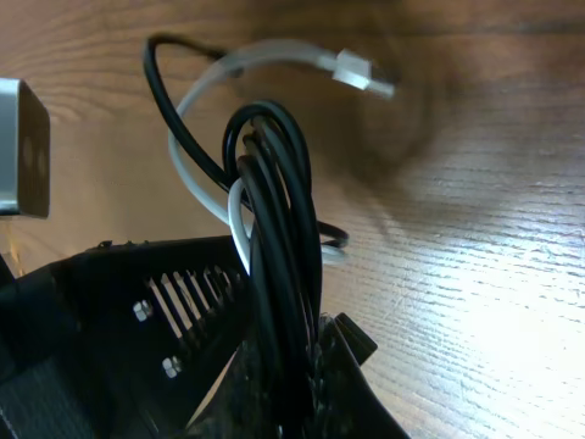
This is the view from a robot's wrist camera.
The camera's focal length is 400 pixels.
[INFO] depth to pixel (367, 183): 19.2 cm.
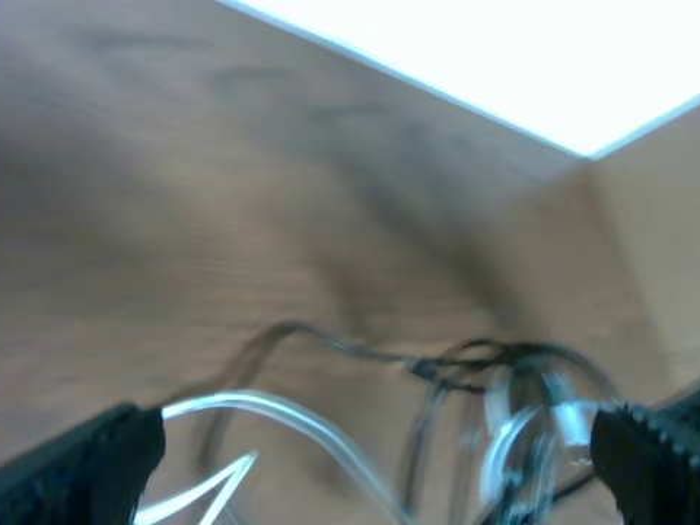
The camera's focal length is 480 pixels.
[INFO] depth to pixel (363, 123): 49.4 cm.
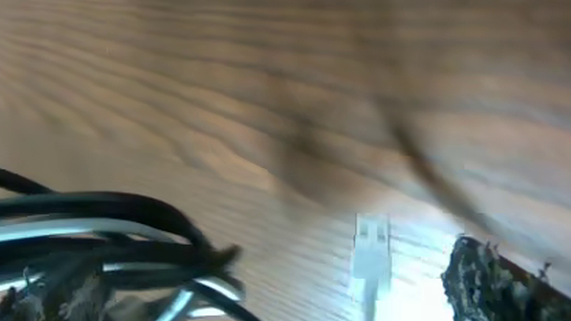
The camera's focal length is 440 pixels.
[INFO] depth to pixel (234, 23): 22.6 cm.
